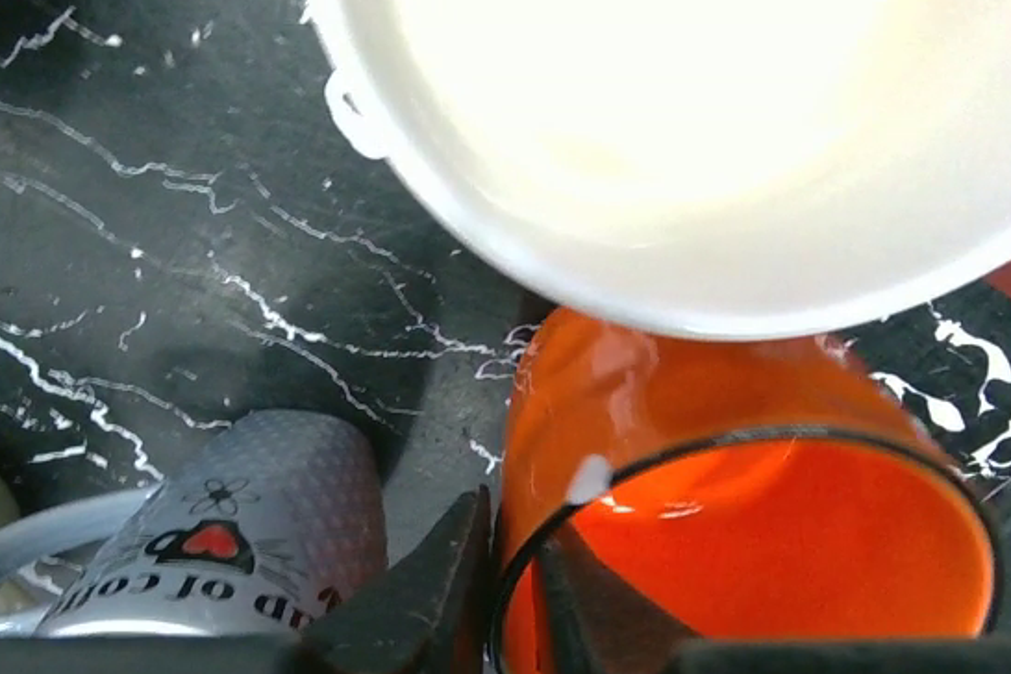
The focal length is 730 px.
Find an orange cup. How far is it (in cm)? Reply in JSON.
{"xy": [767, 497], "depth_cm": 18.0}
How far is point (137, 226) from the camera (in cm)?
17.4
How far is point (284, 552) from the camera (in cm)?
14.3
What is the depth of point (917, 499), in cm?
13.4
